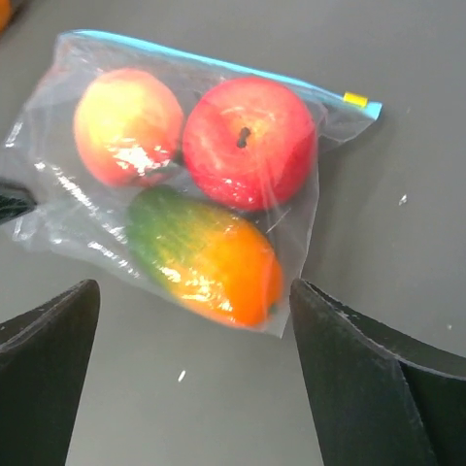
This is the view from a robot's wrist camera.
**If I add a logo on one half, which half makes it overlap the peach, left or right?**
left

**If the picture were flipped upside down, would the mango be above the apple?**
yes

**After the wrist spins the camera 360 degrees about its viewing axis, where does the peach appear, left or right?**
left

